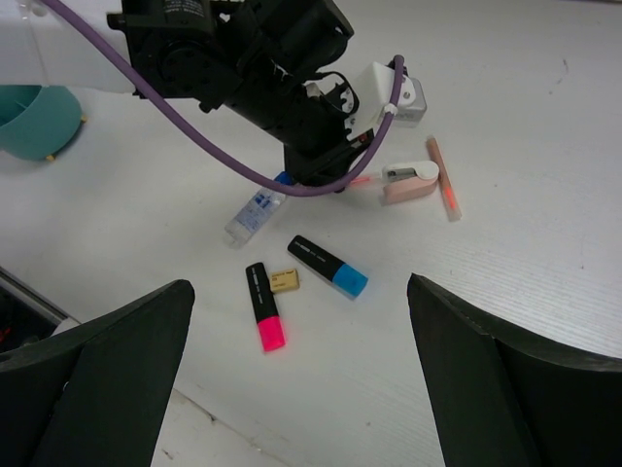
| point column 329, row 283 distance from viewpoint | 44.2 centimetres |
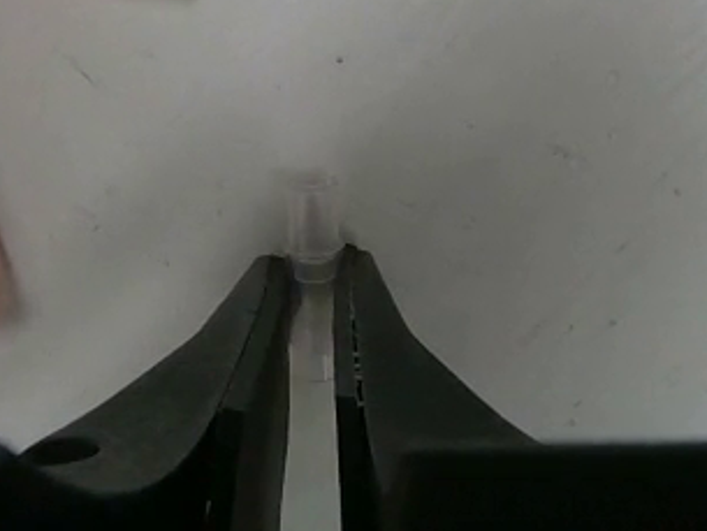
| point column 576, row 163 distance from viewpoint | 14.1 centimetres |
